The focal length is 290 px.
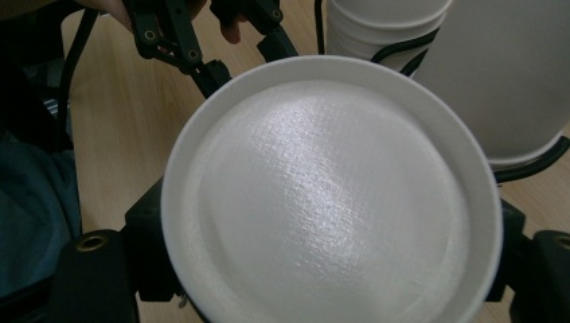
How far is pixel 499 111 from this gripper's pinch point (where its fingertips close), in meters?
0.107

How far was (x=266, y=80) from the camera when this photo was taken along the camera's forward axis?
0.280ft

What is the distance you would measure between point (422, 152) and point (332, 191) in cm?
2.8

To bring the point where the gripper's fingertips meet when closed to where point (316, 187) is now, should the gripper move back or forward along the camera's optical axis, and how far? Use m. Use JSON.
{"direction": "back", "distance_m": 0.036}

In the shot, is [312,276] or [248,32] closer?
[312,276]

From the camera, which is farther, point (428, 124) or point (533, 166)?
point (533, 166)

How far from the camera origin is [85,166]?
33.9 cm

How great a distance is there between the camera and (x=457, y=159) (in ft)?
0.255

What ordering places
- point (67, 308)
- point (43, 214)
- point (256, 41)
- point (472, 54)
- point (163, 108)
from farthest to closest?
point (256, 41) > point (163, 108) > point (43, 214) > point (472, 54) > point (67, 308)

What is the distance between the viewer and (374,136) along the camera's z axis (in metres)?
0.081

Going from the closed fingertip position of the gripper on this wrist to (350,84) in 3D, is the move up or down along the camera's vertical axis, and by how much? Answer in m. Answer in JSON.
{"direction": "up", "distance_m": 0.032}

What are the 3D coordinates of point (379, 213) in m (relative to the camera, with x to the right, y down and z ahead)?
(0.024, 0.013, 0.074)

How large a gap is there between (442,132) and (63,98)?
464 millimetres

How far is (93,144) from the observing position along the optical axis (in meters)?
0.351

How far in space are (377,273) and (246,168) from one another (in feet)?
0.135

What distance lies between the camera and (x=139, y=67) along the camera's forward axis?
1.310ft

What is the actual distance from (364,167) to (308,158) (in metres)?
0.015

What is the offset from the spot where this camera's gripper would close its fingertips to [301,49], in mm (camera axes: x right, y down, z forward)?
(15, -157, 272)

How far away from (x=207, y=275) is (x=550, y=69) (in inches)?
5.99

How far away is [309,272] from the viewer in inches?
2.70

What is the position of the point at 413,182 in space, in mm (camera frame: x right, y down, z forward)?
(34, 5, 77)

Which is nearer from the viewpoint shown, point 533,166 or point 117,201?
point 533,166

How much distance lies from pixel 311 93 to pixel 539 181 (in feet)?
1.033

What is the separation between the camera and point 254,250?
0.070 meters

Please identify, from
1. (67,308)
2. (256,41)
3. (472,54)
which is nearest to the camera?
(67,308)

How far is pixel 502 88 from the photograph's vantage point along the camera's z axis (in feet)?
0.442

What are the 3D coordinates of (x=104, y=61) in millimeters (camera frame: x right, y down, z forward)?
(-256, -144, 413)
